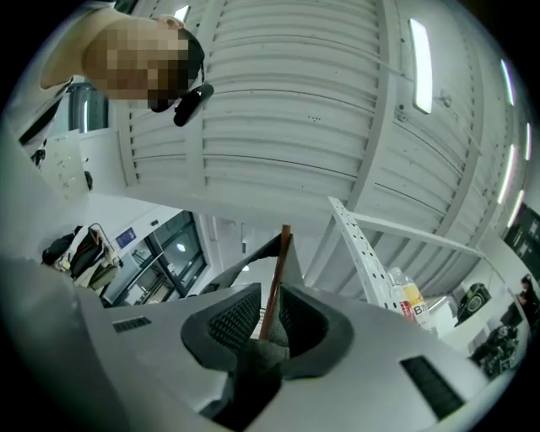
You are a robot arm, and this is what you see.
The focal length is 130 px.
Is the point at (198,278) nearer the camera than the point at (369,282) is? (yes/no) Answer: no
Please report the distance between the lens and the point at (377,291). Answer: 156mm
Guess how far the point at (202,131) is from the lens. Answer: 1218mm
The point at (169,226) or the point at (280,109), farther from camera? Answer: the point at (169,226)
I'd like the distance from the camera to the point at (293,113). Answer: 1021mm
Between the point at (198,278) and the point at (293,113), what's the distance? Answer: 5951mm
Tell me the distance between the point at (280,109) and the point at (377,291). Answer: 1457mm
